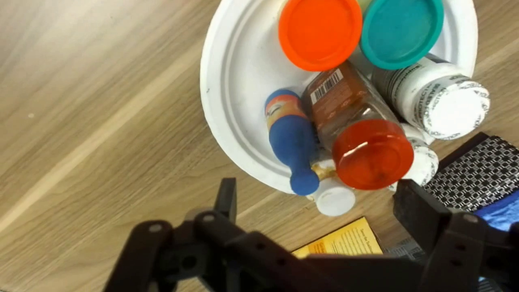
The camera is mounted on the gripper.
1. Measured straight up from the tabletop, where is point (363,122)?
Point (363,122) is 4 inches above the tabletop.
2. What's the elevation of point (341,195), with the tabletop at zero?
Point (341,195) is 4 inches above the tabletop.
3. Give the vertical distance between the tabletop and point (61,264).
Measured up from the tabletop, point (61,264) is at 0 inches.
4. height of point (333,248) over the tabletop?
Point (333,248) is 1 inch above the tabletop.
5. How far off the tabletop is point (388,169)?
Measured up from the tabletop, point (388,169) is at 4 inches.
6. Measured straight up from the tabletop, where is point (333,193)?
Measured up from the tabletop, point (333,193) is at 4 inches.
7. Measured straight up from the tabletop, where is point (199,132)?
Measured up from the tabletop, point (199,132) is at 0 inches.
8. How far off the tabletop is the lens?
The camera is 10 inches above the tabletop.
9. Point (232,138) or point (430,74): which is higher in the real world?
Of point (232,138) and point (430,74), point (430,74) is higher.
